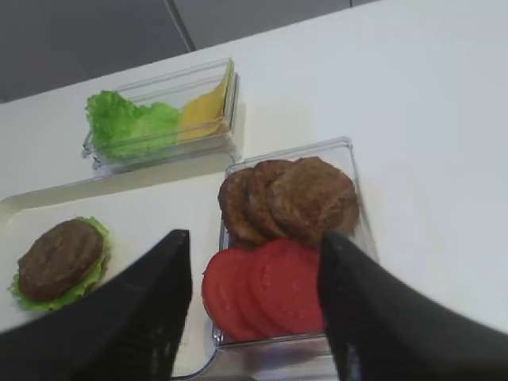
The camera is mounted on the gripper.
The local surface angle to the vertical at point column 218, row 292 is 50°.
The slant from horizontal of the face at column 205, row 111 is 13°.
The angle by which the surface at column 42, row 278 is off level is 10°.
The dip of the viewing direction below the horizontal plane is 46°.
